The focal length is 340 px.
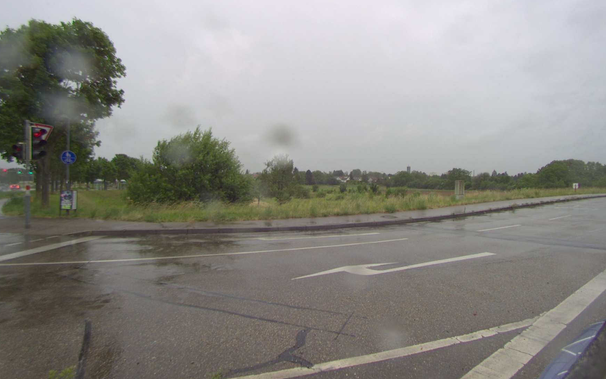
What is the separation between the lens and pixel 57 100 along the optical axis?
640 inches

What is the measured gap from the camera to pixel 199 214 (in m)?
14.1

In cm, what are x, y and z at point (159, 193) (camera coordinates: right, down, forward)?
(-865, 21, 2057)

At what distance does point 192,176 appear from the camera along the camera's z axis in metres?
21.0

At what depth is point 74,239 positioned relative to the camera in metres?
9.85

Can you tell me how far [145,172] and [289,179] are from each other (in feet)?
89.3

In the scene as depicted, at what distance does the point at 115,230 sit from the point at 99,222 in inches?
100

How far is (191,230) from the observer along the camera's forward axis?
36.9ft

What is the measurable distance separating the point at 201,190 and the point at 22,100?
10.0 metres

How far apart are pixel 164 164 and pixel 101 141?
13.3ft

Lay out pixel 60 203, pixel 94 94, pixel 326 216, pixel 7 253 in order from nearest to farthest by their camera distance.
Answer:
1. pixel 7 253
2. pixel 326 216
3. pixel 60 203
4. pixel 94 94

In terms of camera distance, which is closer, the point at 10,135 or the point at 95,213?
the point at 95,213

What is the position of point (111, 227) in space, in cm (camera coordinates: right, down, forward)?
(-638, 121, 1138)

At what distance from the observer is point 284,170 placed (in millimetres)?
49427

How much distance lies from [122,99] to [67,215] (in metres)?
6.92

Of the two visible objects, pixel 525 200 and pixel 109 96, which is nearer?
pixel 109 96

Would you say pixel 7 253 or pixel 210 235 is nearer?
pixel 7 253

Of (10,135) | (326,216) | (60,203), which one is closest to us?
(326,216)

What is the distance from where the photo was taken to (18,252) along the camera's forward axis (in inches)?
307

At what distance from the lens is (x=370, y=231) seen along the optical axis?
11.2m

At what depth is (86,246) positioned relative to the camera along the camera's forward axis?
8542 millimetres

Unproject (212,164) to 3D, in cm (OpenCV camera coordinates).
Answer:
(-612, -162, 2301)

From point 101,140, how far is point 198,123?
6.03m
